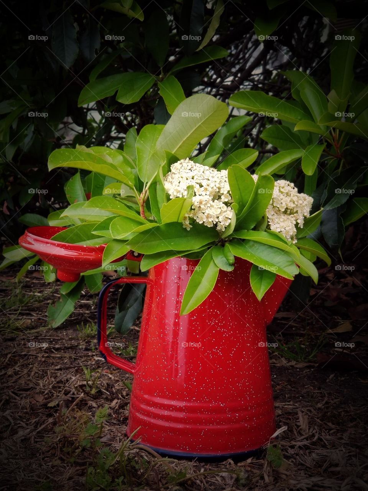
**What's the straight distance from the pot handle seen at [104, 323] over to the pot spout seen at [274, 297]?
1. 16.6cm 2. 25.7cm**
1.

**What's the z-distance of the pot handle from the camera?
1. 69.0cm 2. 102.0cm**
1.

**What's the range from the camera to the white flower cluster seen at [203, 193]?
1. 90.0cm 2. 58.8cm**
2.

**Pixel [253, 181] is how far from the camera?
1. 59.0cm 2. 86.4cm**
1.

**Estimate the camera's range to the green leaf seen at [172, 238].
1. 110.4cm 2. 59.4cm**
2.

**depth check: pixel [229, 328] vs pixel [367, 411], which is farther
1. pixel [367, 411] 2. pixel [229, 328]**
1.

**what depth is the pot spout at
1. 65.7cm 2. 101.3cm**
1.

**Does pixel [261, 249] fall at a range of less than 28cm from the camera?
1. No 2. Yes**
1.

